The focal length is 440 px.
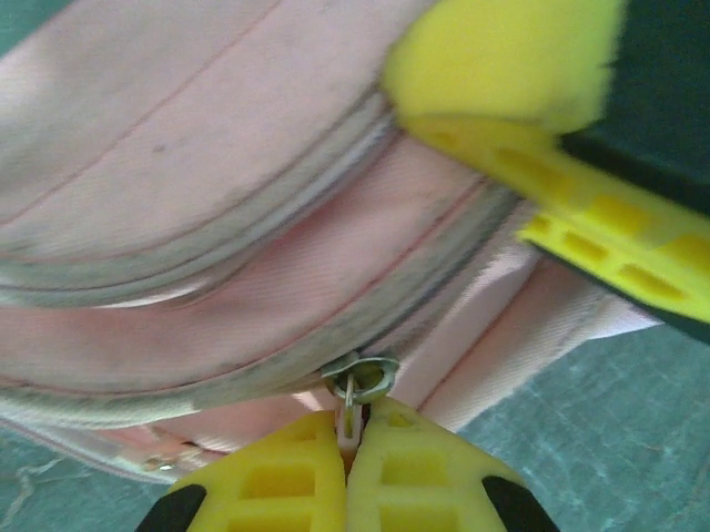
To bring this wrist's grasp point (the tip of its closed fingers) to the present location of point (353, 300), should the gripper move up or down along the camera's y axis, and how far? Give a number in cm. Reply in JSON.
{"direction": "up", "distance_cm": 2.9}

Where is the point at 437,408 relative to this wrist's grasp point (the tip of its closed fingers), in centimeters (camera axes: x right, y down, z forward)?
(2.4, 0.5, 2.9)

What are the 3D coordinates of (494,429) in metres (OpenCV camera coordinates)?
(0.060, 0.068, 0.181)

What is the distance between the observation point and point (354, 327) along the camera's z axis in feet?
0.25

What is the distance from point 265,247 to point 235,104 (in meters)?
0.03

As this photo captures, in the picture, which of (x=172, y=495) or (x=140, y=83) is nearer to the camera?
(x=172, y=495)

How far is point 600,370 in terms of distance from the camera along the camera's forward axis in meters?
0.19

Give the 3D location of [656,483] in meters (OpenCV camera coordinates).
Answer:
(0.137, 0.097, 0.194)

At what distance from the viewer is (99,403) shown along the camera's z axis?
0.08m

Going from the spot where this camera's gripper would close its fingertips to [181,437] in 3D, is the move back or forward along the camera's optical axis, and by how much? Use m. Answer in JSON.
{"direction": "forward", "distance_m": 0.026}

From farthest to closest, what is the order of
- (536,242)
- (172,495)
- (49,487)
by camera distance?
(49,487) > (536,242) > (172,495)

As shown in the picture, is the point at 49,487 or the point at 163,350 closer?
the point at 163,350

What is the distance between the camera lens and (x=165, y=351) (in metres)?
0.08

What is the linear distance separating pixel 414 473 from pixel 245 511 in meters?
0.03

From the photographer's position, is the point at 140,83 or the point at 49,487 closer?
the point at 140,83

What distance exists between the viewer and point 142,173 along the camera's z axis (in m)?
0.08

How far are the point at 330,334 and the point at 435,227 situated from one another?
26 millimetres

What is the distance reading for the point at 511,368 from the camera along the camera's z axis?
0.383ft

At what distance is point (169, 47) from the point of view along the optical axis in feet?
0.27

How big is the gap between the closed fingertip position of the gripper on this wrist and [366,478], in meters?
0.03

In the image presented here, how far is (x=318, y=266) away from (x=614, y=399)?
0.18m

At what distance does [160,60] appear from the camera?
0.08m

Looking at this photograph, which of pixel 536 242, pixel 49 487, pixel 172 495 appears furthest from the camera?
pixel 49 487

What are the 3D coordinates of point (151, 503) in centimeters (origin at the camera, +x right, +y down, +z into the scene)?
(-7.0, 8.4, 15.4)

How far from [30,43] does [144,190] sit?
0.118 feet

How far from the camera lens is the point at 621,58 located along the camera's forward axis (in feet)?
0.15

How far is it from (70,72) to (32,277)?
4.0 centimetres
